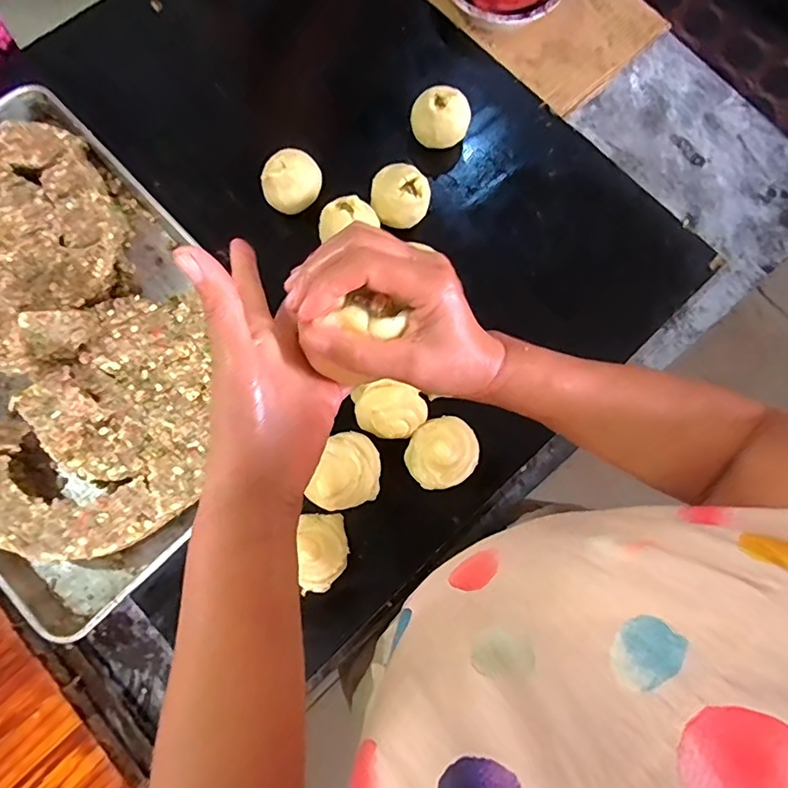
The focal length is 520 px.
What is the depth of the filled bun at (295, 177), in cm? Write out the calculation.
Opposite edges: (291, 147), (291, 215)
Real span ~ 8.9 cm
Span in the image = 215 - 147 = 68 px
Distance from the camera = focal length * real span / span in the image = 520 * 8.9 / 68 = 68.1 cm
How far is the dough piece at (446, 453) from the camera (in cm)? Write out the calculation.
Opposite edges: (404, 453), (479, 453)
Real span ~ 9.0 cm
Span in the image = 479 - 404 = 75 px
Distance from the camera = focal length * real span / span in the image = 520 * 9.0 / 75 = 62.4 cm
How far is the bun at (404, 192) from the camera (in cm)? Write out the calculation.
Opposite edges: (400, 163), (400, 229)
Real span ~ 8.7 cm
Span in the image = 229 - 163 = 66 px
Distance from the camera = focal length * real span / span in the image = 520 * 8.7 / 66 = 68.5 cm
